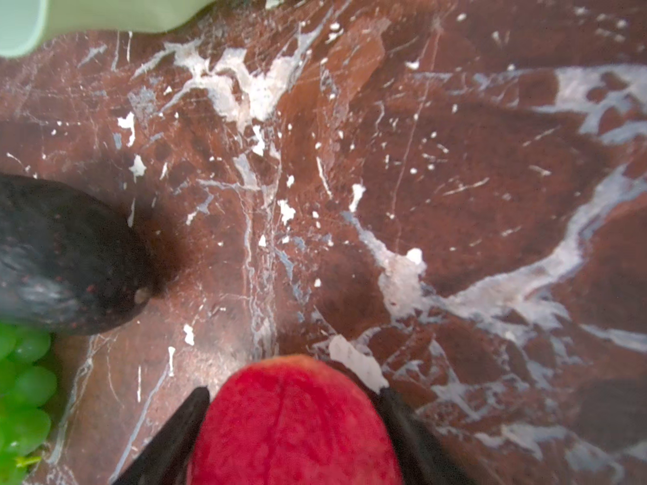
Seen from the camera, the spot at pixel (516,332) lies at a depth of 96 millimeters.
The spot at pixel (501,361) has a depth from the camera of 96 millimeters.
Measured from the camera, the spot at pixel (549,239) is 96 millimeters away.
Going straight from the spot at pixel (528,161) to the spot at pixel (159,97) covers 156 millimeters.
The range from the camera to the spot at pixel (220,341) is 113 millimeters.
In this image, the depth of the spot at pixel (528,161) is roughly 98 millimeters.
